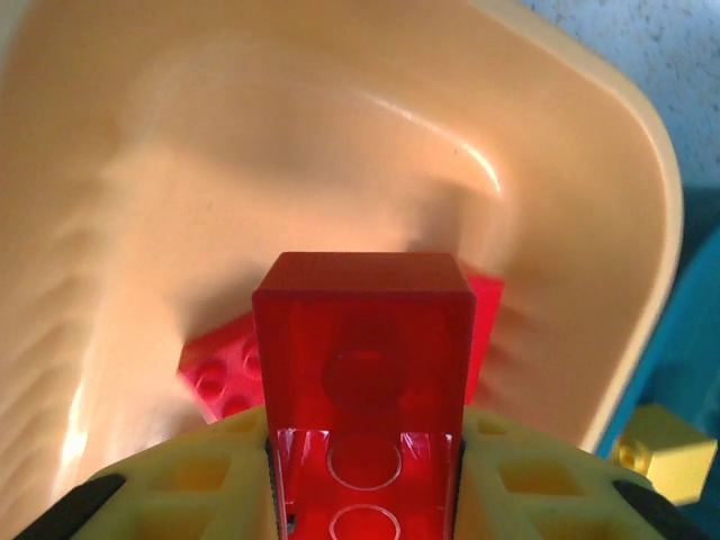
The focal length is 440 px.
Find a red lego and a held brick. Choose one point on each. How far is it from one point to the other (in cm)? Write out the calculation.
Red lego: pixel (360, 339), depth ≈ 6.5 cm
Held brick: pixel (366, 360), depth ≈ 6.7 cm
Offset across the image ≈ 0.4 cm
Depth offset = 6.7 - 6.5 = 0.2 cm
Straight-line distance = sqrt(offset across the image^2 + depth offset^2) = sqrt(0.4^2 + 0.2^2) = 0.4 cm
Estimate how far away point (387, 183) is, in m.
0.15
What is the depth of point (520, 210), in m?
0.16
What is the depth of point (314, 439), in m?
0.07
